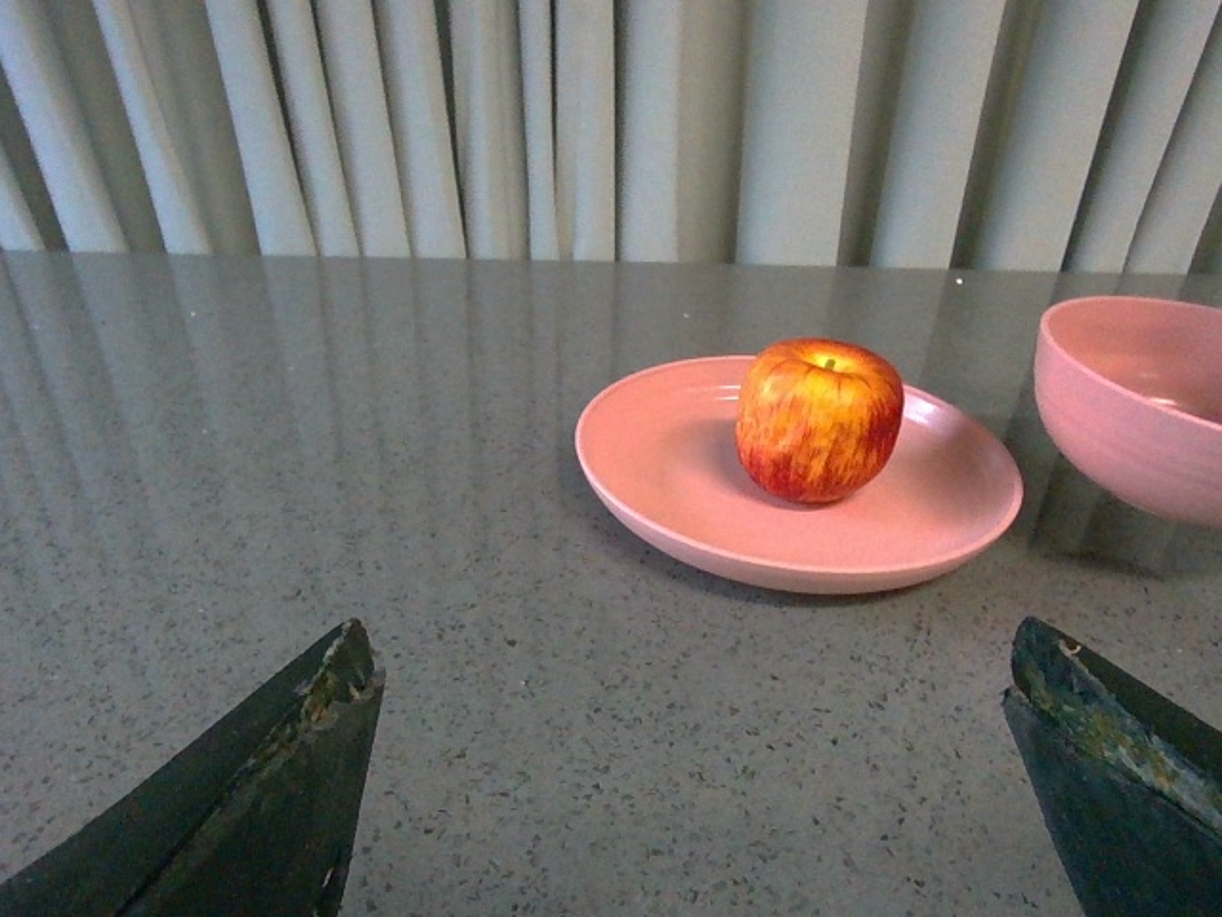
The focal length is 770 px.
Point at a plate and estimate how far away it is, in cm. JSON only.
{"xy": [655, 434], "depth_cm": 38.4}
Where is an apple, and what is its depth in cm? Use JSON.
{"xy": [821, 400], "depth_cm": 29.9}
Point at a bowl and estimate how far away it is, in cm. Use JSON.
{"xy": [1127, 363], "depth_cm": 37.1}
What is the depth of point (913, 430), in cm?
38.0
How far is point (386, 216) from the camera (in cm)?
68.9
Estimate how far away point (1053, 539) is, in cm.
32.8
